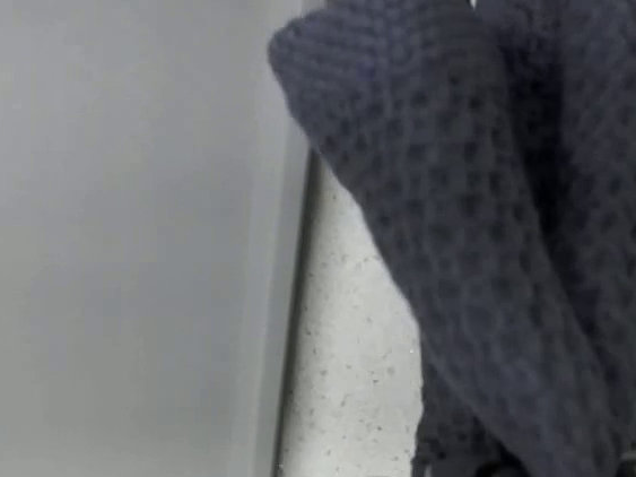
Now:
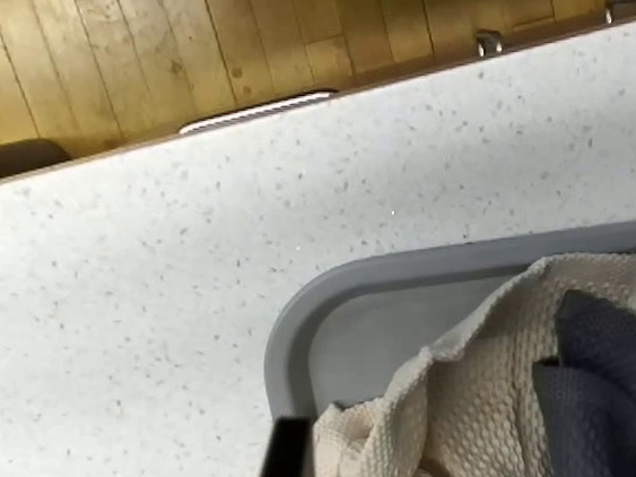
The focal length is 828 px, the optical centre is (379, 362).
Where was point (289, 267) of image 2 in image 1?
out of view
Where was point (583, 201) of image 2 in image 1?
out of view
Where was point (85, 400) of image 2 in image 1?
out of view
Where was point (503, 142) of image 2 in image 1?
out of view
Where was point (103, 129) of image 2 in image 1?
out of view
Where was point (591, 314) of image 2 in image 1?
out of view
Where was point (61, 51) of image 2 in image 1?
out of view
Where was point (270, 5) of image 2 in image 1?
out of view
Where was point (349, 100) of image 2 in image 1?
out of view
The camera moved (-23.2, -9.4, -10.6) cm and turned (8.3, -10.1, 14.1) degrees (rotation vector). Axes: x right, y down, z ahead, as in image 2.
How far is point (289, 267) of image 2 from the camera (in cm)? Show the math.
Same point in image 1: out of view, so can't triangulate
Depth: about 38.8 cm
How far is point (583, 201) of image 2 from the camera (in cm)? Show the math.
Same point in image 1: out of view, so can't triangulate
Depth: about 38.0 cm
